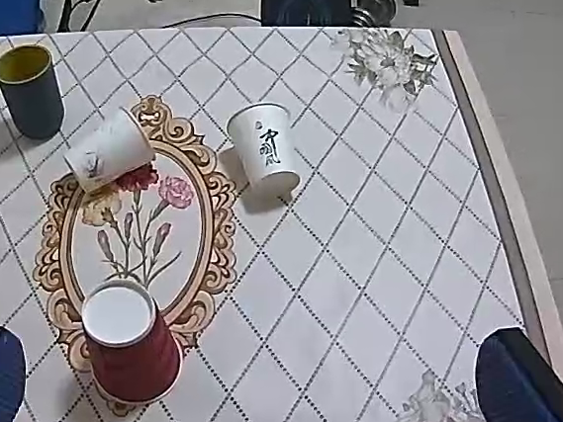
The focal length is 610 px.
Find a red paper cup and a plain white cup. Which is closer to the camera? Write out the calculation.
Red paper cup: pixel (134, 352), depth ≈ 47.6 cm
Plain white cup: pixel (260, 129), depth ≈ 67.8 cm
Comparison: 47.6 < 67.8
Answer: red paper cup
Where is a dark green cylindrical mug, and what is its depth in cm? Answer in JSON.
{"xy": [24, 76], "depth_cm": 71.9}
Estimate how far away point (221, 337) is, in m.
0.584
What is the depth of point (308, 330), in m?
0.589
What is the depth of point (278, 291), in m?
0.618
